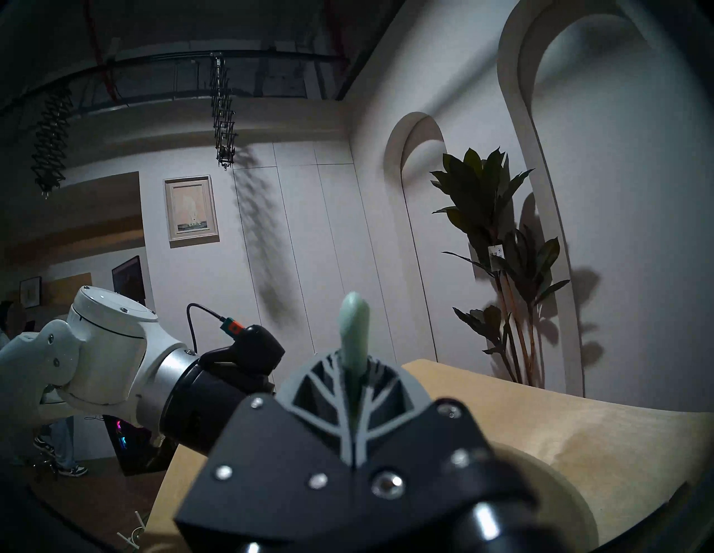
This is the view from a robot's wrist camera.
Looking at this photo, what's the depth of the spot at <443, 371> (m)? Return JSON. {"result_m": 0.60}
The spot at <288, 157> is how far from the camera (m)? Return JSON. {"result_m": 2.51}
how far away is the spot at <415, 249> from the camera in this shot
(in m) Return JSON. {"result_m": 2.48}
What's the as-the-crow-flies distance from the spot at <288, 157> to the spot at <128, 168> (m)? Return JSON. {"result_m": 1.40}
